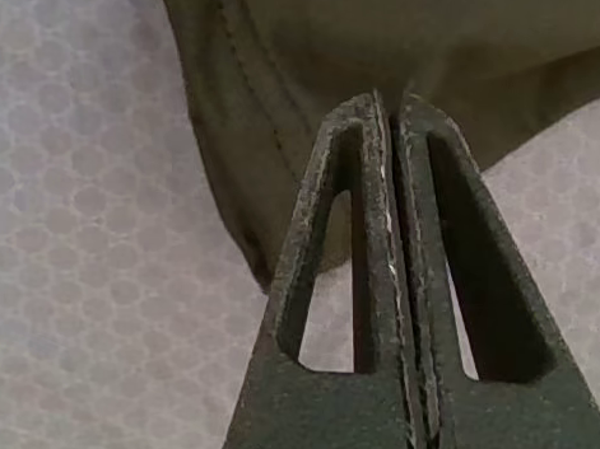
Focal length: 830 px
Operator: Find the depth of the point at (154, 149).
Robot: 17.9 centimeters
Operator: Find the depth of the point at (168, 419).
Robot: 20.3 centimeters
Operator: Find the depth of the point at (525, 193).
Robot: 19.2 centimeters
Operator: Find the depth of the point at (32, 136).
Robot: 17.7 centimeters
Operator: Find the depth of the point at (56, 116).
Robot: 17.6 centimeters
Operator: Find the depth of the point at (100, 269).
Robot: 18.7 centimeters
